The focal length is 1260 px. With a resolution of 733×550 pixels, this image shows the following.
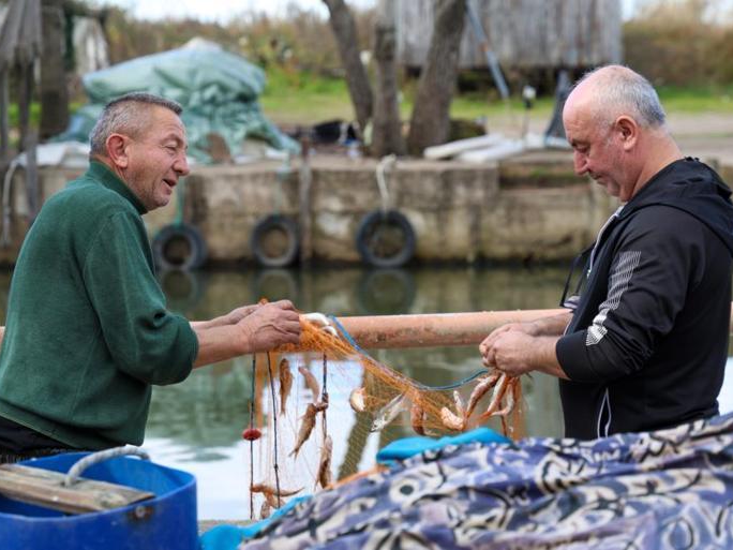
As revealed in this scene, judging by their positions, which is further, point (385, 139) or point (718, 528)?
point (385, 139)

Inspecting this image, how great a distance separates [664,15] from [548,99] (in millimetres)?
6002

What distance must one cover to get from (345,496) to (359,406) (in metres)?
1.30

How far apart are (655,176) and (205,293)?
1221 centimetres

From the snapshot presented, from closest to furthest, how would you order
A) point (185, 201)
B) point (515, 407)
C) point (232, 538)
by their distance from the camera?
point (232, 538), point (515, 407), point (185, 201)

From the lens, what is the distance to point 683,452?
280 centimetres

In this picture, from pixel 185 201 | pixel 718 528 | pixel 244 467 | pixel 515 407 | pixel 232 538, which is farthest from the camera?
pixel 185 201

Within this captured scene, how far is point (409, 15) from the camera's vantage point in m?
24.6

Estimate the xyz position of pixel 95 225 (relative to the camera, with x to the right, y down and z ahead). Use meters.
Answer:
(-0.67, -0.12, 3.12)

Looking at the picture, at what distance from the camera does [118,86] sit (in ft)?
60.0

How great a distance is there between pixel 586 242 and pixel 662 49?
12.3 meters

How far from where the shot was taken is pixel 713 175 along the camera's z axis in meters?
3.20

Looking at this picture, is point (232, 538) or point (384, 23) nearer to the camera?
point (232, 538)

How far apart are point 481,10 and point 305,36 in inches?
192

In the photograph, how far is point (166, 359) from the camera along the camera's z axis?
3.14 m

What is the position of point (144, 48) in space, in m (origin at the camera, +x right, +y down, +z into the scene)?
(-4.68, -4.76, 26.54)

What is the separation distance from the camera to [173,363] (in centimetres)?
316

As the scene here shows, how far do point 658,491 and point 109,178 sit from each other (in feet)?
5.26

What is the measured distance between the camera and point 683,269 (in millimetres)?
2979

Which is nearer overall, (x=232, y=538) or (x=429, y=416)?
(x=232, y=538)

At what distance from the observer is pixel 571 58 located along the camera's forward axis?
80.9 ft

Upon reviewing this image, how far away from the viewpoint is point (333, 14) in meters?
17.7

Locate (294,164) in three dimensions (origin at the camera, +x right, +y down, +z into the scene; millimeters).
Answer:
(-970, -1481, 16908)
